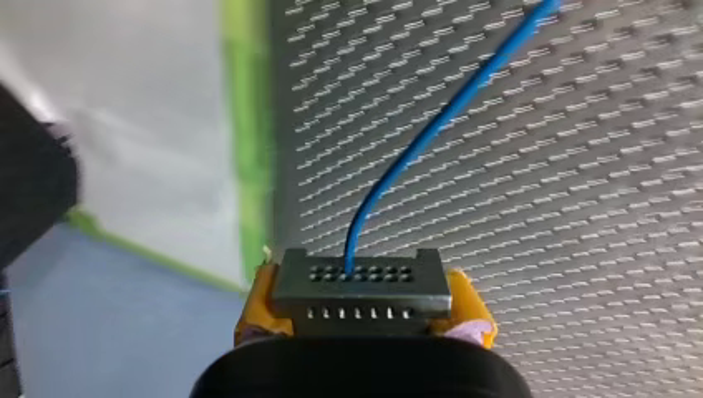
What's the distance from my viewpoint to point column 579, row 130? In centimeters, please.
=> 33.0 centimeters
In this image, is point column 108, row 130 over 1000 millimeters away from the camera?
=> No
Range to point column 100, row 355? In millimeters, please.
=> 878 millimeters
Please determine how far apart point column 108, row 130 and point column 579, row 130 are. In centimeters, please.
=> 49.2 centimeters
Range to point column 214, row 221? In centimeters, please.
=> 57.0 centimeters
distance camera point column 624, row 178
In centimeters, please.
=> 33.8 centimeters
